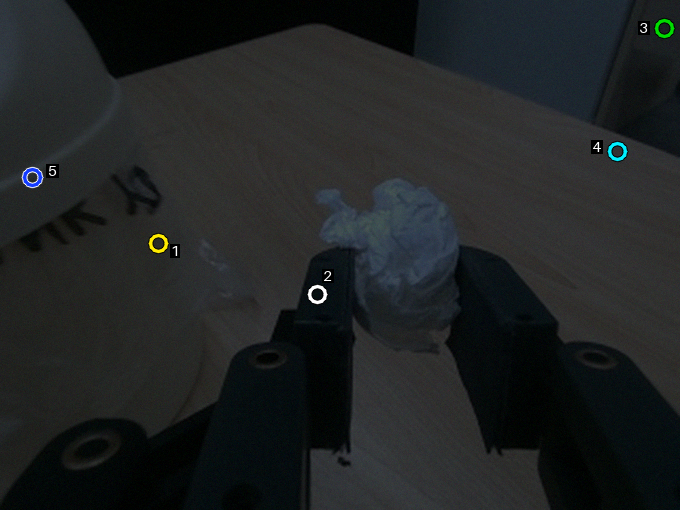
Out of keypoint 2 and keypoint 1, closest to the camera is keypoint 2.
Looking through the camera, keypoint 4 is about 14.1 inches away.
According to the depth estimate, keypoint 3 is 44.0 inches from the camera.
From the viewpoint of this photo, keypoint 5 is 4.7 inches away.
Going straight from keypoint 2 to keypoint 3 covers 57.0 inches.
